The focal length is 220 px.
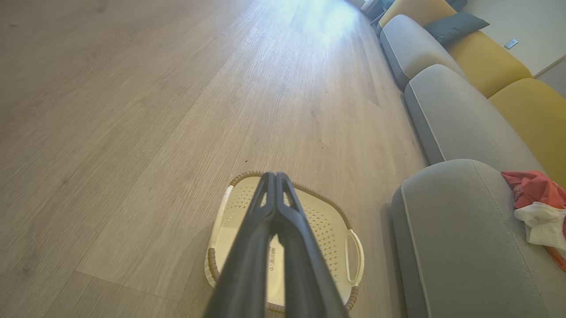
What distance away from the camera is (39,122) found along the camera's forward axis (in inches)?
17.89

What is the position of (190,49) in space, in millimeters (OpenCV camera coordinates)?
(-349, -399, 830)

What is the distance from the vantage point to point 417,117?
1.43 meters

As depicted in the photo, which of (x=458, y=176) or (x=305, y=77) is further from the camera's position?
(x=305, y=77)

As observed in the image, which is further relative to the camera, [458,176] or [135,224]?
[458,176]

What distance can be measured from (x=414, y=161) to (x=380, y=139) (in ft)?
0.84

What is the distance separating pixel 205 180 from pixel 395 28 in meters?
2.63

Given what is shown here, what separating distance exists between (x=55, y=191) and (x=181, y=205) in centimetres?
23.4

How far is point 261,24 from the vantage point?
1.27 metres

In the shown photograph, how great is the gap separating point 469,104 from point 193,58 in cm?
141.7

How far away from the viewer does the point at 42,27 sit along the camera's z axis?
58.3 cm

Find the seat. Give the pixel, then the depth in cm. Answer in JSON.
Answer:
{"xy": [460, 230], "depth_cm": 52.9}

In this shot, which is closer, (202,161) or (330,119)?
(202,161)

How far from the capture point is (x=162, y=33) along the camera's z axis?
0.81 m

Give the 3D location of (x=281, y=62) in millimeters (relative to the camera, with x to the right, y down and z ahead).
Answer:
(4, -459, 1110)

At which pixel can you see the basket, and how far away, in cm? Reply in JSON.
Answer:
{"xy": [327, 221], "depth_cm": 52.6}

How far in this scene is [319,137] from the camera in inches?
35.38

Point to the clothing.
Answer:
[537, 203]

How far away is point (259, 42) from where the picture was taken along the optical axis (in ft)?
3.69

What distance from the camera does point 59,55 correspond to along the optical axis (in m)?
0.56
